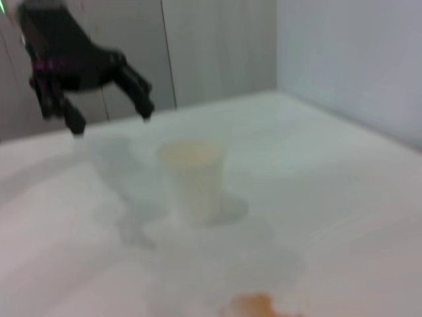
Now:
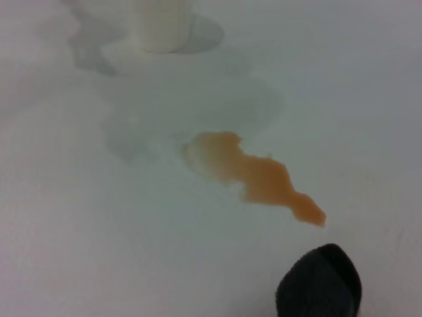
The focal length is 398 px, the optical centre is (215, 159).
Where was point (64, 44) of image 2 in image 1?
[116, 224]
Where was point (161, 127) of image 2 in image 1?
[200, 292]
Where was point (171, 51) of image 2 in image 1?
[205, 223]
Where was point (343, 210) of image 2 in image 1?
out of view
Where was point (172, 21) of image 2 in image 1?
[205, 199]
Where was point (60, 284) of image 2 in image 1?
out of view
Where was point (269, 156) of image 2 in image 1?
[301, 315]
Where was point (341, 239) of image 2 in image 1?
out of view
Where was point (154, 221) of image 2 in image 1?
out of view
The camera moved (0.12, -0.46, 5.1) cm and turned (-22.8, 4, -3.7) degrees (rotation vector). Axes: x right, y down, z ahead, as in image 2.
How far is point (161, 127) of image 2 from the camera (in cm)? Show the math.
In image 1: (200, 292)
Lens distortion: small
Corrected for the turn = (200, 292) rotated by (22.8, -4, 3.7) degrees = (170, 127)
Disparity in x = 170 - 161 = 9 px, too small to triangulate
Depth by eye ≈ 31.0 cm
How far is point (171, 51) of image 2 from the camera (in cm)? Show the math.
In image 1: (205, 223)
Lens distortion: small
Corrected for the turn = (205, 223) rotated by (22.8, -4, 3.7) degrees = (177, 60)
Disparity in y = 60 - 51 = 9 px, too small to triangulate
Depth by eye ≈ 37.7 cm
